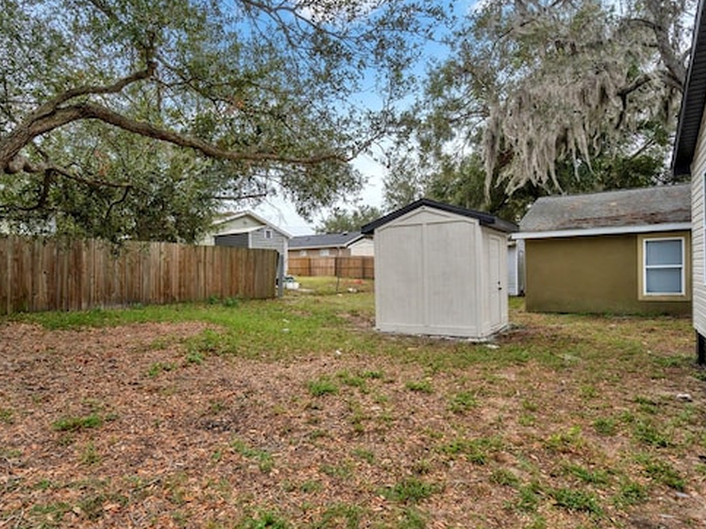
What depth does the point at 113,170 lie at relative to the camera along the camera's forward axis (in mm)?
6948

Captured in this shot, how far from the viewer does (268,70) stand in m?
5.34

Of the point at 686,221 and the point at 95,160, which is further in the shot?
the point at 686,221

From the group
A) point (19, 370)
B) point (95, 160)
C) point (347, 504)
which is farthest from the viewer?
point (95, 160)

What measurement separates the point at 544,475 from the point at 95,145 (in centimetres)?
759

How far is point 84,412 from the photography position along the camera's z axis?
3.35 meters

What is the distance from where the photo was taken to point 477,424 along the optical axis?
330 centimetres

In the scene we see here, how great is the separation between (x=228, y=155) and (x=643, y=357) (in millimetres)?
5992

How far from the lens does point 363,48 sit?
5.55m

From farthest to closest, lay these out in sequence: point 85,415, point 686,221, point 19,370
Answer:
point 686,221 → point 19,370 → point 85,415

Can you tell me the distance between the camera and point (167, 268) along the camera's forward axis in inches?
414

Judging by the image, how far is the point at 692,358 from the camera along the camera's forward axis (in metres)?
5.41

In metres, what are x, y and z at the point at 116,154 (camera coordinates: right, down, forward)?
(-3.85, -1.79, 6.98)

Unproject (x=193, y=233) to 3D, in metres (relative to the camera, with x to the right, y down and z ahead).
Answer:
(-4.65, -0.91, 12.46)

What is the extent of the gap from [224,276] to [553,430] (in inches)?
401

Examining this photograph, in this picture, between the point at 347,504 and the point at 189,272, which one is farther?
the point at 189,272

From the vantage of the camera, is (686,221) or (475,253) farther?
(686,221)

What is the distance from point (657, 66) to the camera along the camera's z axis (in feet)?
31.1

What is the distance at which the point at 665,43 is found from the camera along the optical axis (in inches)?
327

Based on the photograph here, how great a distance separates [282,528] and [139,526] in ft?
2.24

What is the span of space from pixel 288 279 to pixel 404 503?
17049 millimetres

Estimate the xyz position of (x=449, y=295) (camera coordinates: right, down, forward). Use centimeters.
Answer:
(154, 50, 673)

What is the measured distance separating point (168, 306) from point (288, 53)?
264 inches
